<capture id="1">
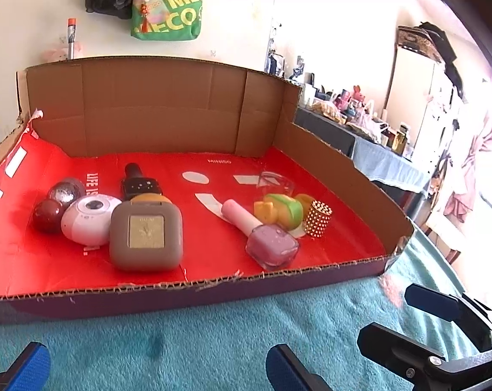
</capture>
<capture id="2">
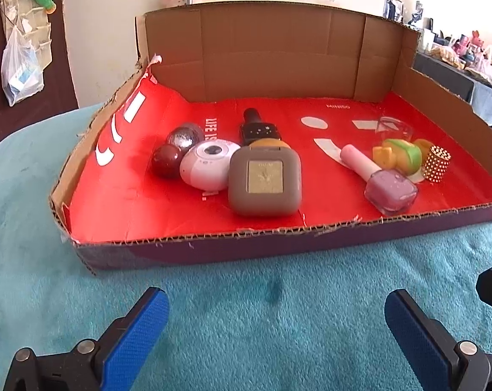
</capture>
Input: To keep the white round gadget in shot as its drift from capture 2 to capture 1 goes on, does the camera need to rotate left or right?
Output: Left
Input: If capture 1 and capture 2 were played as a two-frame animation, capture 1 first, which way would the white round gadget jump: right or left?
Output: Right
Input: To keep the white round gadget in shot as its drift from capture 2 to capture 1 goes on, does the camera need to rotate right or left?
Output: Left
